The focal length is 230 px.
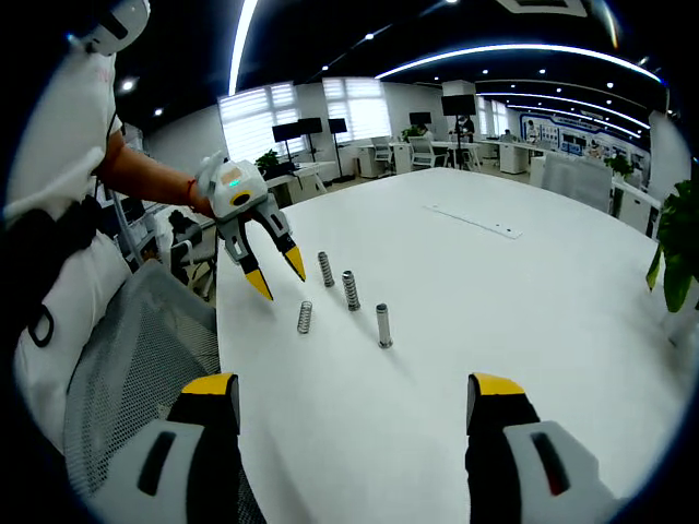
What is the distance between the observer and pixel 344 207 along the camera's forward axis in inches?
29.30

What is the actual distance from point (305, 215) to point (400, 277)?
0.486 metres

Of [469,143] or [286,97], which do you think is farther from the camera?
[286,97]

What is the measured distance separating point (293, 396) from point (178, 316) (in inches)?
9.84

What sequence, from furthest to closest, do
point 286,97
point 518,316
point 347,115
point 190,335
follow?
point 347,115, point 286,97, point 190,335, point 518,316

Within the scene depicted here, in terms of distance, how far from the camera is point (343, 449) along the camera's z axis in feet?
0.531

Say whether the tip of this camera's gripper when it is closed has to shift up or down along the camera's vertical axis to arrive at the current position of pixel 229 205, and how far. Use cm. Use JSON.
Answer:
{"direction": "up", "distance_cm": 14.2}

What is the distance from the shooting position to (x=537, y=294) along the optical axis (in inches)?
10.58

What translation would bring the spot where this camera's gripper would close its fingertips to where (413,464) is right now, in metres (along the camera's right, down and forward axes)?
(0.046, 0.103, 0.013)

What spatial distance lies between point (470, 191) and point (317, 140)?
4.582 m

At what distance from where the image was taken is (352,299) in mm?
317

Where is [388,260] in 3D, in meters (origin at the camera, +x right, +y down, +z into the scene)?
(0.063, -0.019, 0.422)

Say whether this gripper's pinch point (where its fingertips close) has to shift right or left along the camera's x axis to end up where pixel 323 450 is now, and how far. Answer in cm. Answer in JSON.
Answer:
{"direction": "left", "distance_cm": 3.2}

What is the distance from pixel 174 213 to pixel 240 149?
9.162 ft

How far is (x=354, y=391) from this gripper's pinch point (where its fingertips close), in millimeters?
111

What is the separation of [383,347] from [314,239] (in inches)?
14.49

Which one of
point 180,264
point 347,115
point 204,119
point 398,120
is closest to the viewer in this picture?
point 180,264

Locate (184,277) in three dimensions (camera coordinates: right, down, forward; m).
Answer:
(-1.628, 0.071, 1.771)

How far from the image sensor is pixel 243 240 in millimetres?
293

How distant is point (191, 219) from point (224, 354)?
2263 mm

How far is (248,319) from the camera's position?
34.1 centimetres

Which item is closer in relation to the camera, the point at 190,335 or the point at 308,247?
the point at 190,335

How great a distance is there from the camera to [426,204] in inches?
25.77

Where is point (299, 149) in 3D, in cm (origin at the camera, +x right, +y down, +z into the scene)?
(-114.4, -256.6, 429.1)

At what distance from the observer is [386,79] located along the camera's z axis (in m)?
4.278

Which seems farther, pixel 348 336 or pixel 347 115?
pixel 347 115

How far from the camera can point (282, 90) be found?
352.2 cm
